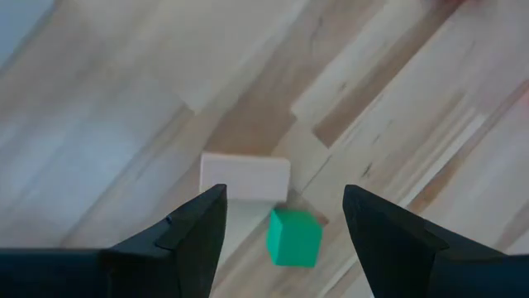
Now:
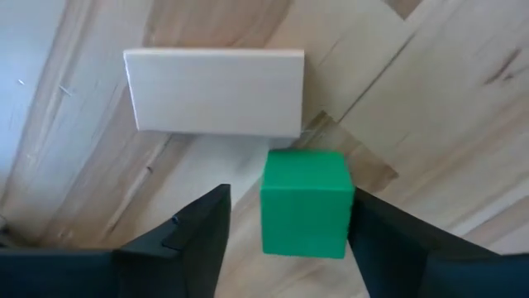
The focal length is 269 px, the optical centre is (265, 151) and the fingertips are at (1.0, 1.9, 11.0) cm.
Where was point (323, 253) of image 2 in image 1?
[304, 263]
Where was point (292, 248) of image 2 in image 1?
[289, 260]
